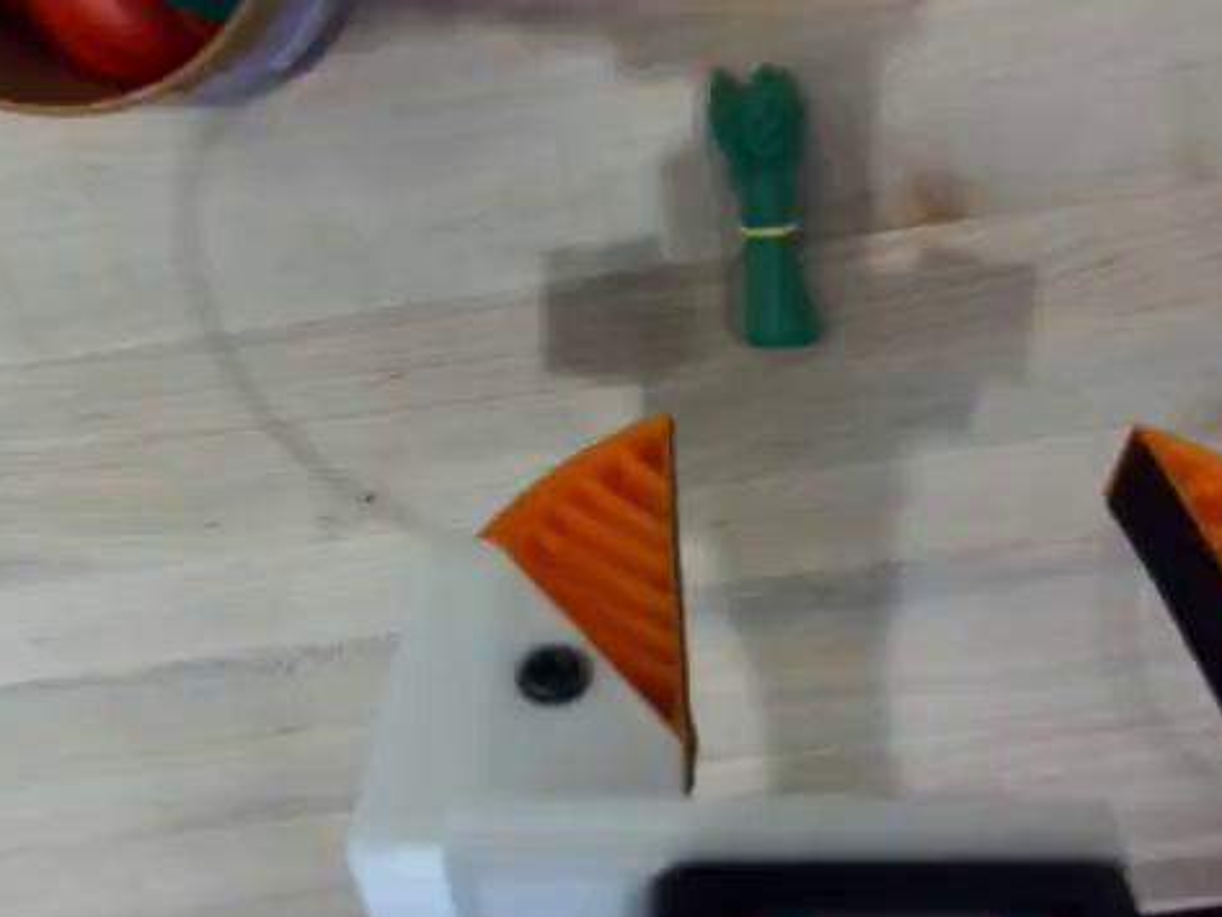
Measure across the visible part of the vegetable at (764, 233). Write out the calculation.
True size ≈ 9.8 cm
Edge pixels: (753, 71), (773, 346)
Apparent size = sqrt((773 - 753)^2 + (346 - 71)^2) = 276 px
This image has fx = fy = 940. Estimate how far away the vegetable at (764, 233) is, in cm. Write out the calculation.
Distance = focal length * true size / apparent size = 940 * 9.8 / 276 = 33.4 cm
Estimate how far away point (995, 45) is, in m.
0.342
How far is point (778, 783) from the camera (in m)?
0.417
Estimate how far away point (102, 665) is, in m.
0.396
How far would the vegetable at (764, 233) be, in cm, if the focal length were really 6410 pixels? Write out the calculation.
Distance = focal length * true size / apparent size = 6410 * 9.8 / 276 = 227.6 cm
